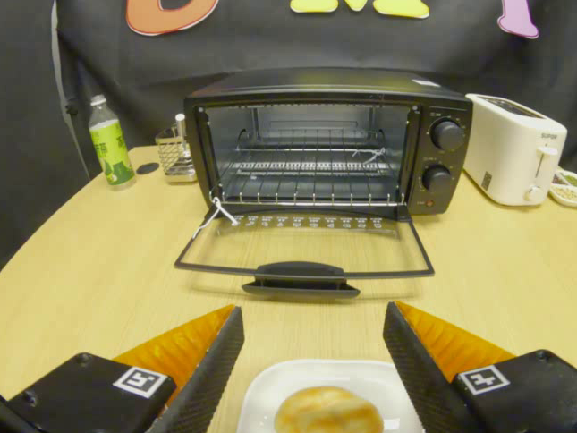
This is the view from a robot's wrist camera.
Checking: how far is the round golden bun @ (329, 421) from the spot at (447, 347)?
Roughly 119 mm.
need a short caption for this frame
A gripper faces an open toaster oven on a wooden table, with food on a plate in front.
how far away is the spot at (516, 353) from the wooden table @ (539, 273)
roughly 142 mm
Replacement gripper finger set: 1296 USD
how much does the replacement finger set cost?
The replacement gripper finger set costs 1296 USD.
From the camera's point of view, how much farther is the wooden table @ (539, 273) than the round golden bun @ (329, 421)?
Approximately 113 mm.
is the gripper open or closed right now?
The gripper is open, with its two fingers spread well apart.
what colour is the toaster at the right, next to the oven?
The toaster is white.
